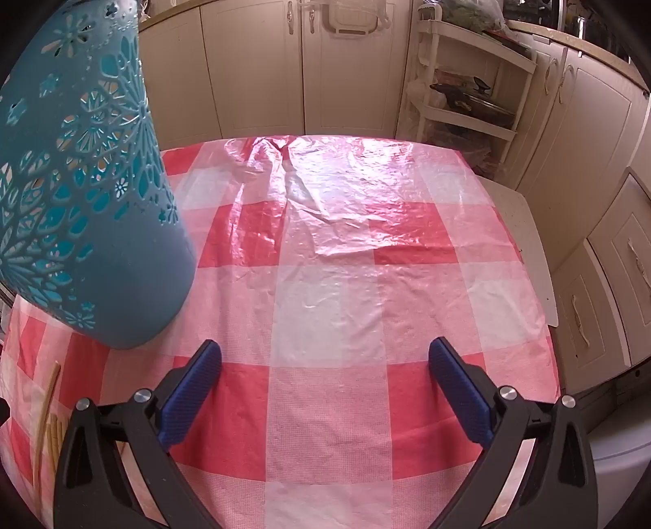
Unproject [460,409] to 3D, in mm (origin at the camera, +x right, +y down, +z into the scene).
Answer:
(52, 52, 75)

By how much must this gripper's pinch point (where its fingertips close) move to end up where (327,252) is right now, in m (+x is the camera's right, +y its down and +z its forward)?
(0.000, -0.048, 0.018)

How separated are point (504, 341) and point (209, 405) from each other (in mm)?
158

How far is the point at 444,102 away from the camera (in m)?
0.56

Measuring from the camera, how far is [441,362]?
0.317 ft

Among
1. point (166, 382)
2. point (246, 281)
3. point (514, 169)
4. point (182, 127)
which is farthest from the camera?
point (182, 127)

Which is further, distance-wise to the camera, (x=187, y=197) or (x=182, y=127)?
(x=182, y=127)

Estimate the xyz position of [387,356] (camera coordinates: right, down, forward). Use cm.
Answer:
(3.0, 4.0, 11.2)

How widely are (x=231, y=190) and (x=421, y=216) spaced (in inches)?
5.71

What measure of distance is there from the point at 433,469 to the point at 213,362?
0.370ft

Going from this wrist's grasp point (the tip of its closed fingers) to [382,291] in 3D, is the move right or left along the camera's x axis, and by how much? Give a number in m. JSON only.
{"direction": "right", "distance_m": 0.030}

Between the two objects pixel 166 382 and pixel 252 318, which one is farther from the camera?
pixel 252 318

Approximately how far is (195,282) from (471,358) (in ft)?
0.53

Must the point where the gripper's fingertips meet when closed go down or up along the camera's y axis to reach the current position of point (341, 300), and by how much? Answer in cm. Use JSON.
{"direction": "up", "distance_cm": 2.2}

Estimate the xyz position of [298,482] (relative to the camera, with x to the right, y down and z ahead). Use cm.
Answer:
(-1.2, 9.0, 7.9)

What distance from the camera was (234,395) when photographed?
0.332ft

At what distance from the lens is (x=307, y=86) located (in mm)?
739

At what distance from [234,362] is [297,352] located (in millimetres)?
32

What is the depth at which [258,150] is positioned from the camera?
0.705 ft

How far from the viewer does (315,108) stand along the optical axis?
0.82 meters

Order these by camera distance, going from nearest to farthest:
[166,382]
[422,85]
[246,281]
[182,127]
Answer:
[166,382], [246,281], [422,85], [182,127]

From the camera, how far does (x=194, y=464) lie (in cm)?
7.9

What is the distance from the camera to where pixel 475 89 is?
1.803 feet

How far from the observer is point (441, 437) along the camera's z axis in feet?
0.29

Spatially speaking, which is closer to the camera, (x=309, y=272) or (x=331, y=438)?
(x=331, y=438)

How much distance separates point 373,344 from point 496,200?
0.52 meters

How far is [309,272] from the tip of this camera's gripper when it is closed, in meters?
0.04
